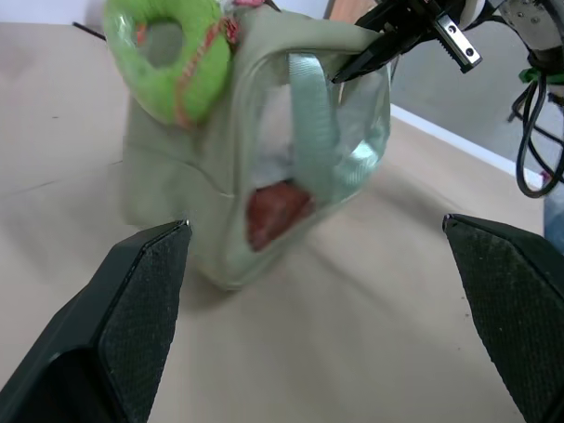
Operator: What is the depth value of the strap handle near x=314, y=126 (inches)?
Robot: Approx. 8.6 in
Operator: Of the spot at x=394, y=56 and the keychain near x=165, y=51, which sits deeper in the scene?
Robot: The spot at x=394, y=56
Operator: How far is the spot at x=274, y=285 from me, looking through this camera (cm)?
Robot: Approx. 26.6 cm
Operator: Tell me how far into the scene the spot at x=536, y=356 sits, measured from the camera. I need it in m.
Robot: Approx. 0.065 m
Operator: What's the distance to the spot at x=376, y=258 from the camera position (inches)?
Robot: Approx. 12.8 in
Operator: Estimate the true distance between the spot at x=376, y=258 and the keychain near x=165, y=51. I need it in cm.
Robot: Approx. 23.8 cm
